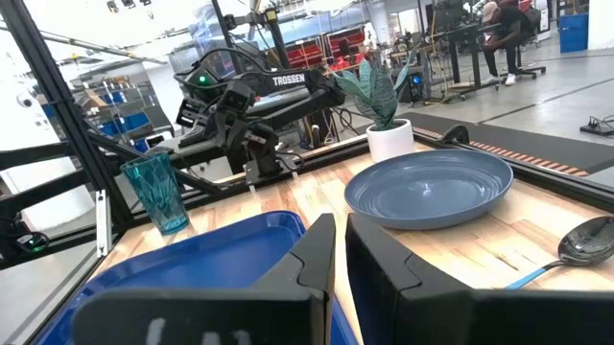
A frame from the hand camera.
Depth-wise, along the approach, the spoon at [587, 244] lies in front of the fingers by 16 cm.
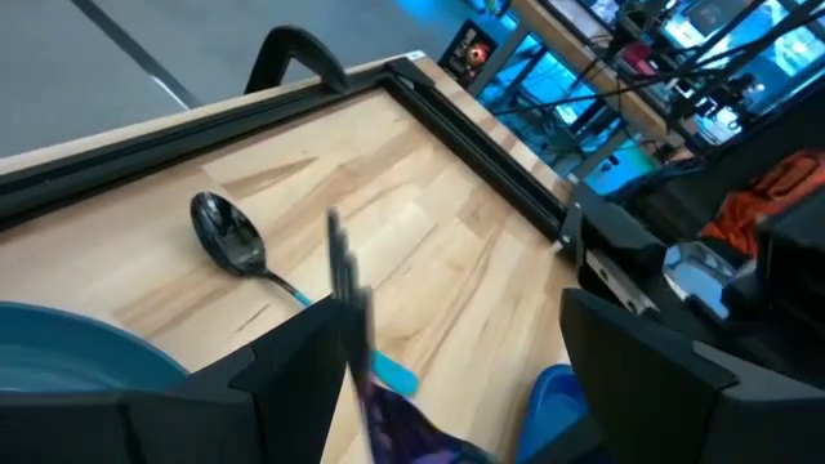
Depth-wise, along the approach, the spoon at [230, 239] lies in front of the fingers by 17 cm.
